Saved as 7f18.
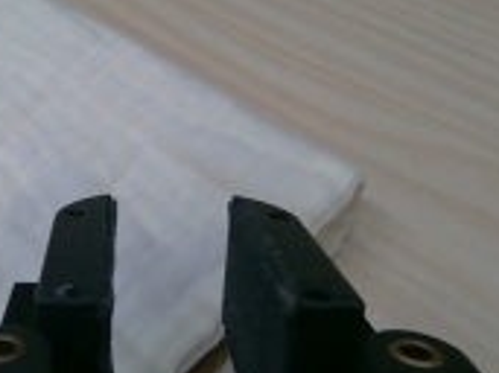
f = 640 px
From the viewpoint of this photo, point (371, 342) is 7 cm away.
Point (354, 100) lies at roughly 20 cm from the camera.
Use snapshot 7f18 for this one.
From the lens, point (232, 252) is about 10 cm away.
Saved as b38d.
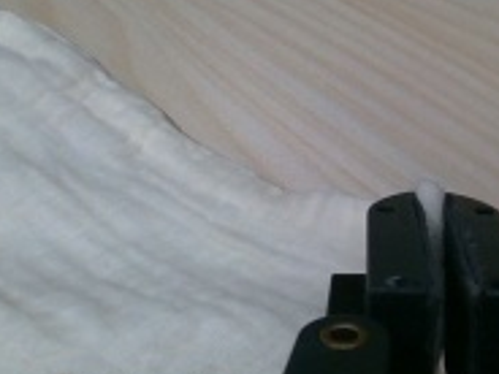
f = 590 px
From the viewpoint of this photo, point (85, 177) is 17 cm away.
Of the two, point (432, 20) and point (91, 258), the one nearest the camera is point (91, 258).
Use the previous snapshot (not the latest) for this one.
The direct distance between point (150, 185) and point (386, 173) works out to 6 cm.
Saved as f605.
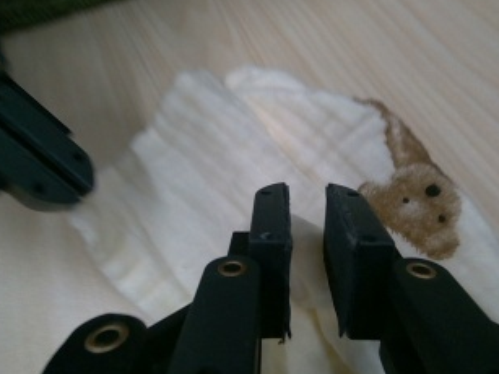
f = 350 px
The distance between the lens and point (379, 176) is 11 cm.
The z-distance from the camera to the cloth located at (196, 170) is 15 cm.
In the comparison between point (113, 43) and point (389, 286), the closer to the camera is point (389, 286).
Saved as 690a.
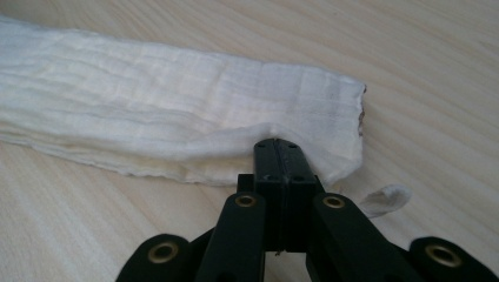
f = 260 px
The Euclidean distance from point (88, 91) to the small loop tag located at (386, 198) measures 12 cm.
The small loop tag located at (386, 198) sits 9 cm from the camera.
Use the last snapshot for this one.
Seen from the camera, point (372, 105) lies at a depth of 14 cm.
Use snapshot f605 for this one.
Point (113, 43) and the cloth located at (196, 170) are 12 cm apart.
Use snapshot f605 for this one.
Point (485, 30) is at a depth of 19 cm.
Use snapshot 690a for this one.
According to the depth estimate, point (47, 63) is 11 cm from the camera.
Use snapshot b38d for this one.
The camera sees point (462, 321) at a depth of 7 cm.
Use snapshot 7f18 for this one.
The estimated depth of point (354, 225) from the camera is 17 cm.
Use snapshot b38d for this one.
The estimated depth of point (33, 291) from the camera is 14 cm.
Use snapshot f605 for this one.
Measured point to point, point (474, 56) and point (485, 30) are 2 cm apart.
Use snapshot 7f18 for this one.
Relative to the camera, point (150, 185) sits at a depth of 17 cm.
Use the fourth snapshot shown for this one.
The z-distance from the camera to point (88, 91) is 10 cm.
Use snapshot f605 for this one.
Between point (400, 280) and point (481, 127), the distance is 14 cm.
